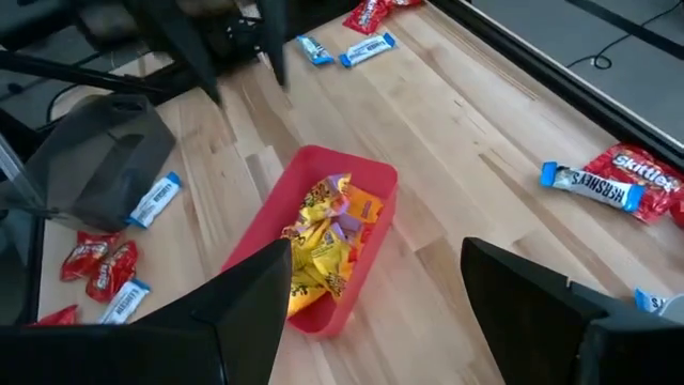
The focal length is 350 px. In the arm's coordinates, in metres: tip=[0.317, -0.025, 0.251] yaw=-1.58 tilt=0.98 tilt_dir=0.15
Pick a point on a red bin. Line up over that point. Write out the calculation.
Red bin: at (319, 162)
Where the gripper would land: (424, 368)
Gap right in the image ≈ -0.095 m
Gap up in the image ≈ 0.217 m
Image right, in the arm's axes = (cos(yaw), sin(yaw)) = (cos(-1.58), sin(-1.58)) = (-0.009, -1.000)
Image up, in the arm's axes = (-sin(yaw), cos(yaw)) = (1.000, -0.009)
Move = gap right · image right + gap up · image up = -0.095 · (-0.009, -1.000) + 0.217 · (1.000, -0.009) = (0.218, 0.093) m
New position = tip + move = (0.317, -0.025) + (0.218, 0.093) = (0.535, 0.068) m
Length of the move = √(0.218² + 0.093²) = 0.237 m
Lined up already (within 0.02 m)? 0.237 ≥ 0.02, so no
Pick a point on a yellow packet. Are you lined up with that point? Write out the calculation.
Yellow packet: at (326, 201)
Where the gripper would land: (424, 368)
Gap right in the image ≈ -0.084 m
Gap up in the image ≈ 0.160 m
Image right, in the arm's axes = (cos(yaw), sin(yaw)) = (cos(-1.58), sin(-1.58)) = (-0.009, -1.000)
Image up, in the arm's axes = (-sin(yaw), cos(yaw)) = (1.000, -0.009)
Move = gap right · image right + gap up · image up = -0.084 · (-0.009, -1.000) + 0.160 · (1.000, -0.009) = (0.161, 0.083) m
New position = tip + move = (0.317, -0.025) + (0.161, 0.083) = (0.478, 0.058) m
Length of the move = √(0.161² + 0.083²) = 0.181 m
Lined up (within 0.02 m)? 0.181 ≥ 0.02, so no
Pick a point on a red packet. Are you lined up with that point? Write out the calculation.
Red packet: at (114, 273)
Where the gripper would land: (424, 368)
Gap right in the image ≈ -0.359 m
Gap up in the image ≈ 0.109 m
Image right, in the arm's axes = (cos(yaw), sin(yaw)) = (cos(-1.58), sin(-1.58)) = (-0.009, -1.000)
Image up, in the arm's axes = (-sin(yaw), cos(yaw)) = (1.000, -0.009)
Move = gap right · image right + gap up · image up = -0.359 · (-0.009, -1.000) + 0.109 · (1.000, -0.009) = (0.112, 0.358) m
New position = tip + move = (0.317, -0.025) + (0.112, 0.358) = (0.429, 0.333) m
Length of the move = √(0.112² + 0.358²) = 0.375 m
Lined up (within 0.02 m)? 0.375 ≥ 0.02, so no
